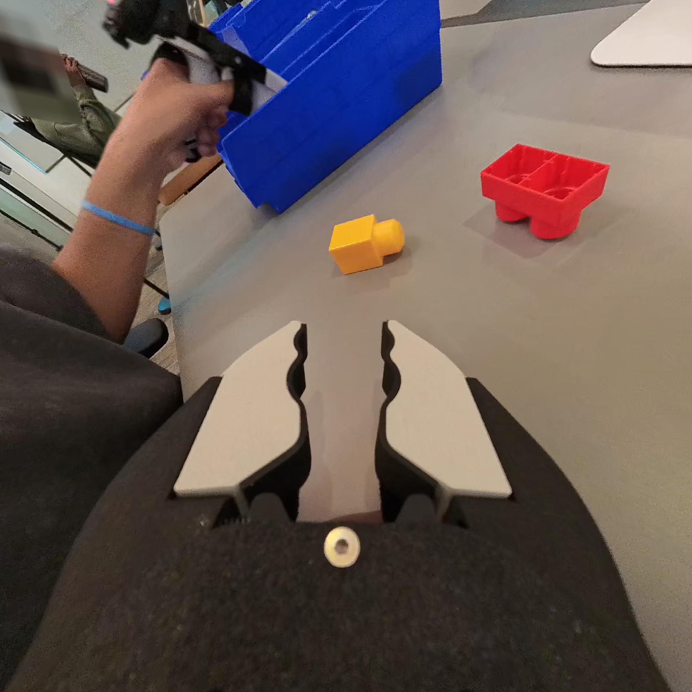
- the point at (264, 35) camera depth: 65.5 centimeters
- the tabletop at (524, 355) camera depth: 16.8 centimeters
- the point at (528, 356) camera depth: 16.7 centimeters
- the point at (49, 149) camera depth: 347.6 centimeters
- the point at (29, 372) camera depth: 20.7 centimeters
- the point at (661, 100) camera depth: 21.1 centimeters
